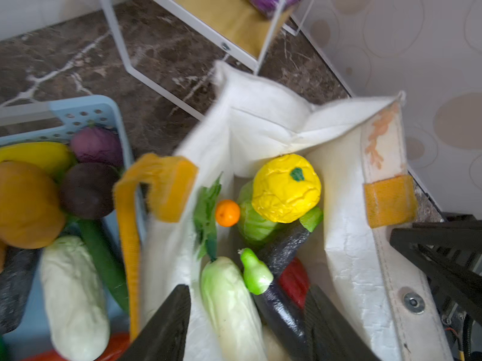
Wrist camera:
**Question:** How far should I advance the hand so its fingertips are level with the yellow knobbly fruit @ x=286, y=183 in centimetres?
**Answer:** 10.9 cm.

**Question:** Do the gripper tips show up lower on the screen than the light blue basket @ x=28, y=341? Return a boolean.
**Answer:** False.

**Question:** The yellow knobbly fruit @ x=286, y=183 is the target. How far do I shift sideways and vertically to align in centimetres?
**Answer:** Right by 4.0 cm and up by 0.0 cm.

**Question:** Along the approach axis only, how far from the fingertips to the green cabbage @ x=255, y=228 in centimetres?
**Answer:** 13.3 cm.

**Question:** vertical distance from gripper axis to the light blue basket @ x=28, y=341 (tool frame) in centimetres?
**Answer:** Down by 17.0 cm.

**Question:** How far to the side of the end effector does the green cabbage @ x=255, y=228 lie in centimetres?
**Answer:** Right by 1.4 cm.

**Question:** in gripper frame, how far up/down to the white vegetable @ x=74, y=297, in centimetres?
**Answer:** Down by 10.9 cm.

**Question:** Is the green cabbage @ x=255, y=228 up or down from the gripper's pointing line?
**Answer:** Down.

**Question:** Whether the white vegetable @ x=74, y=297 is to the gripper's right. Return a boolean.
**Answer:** False

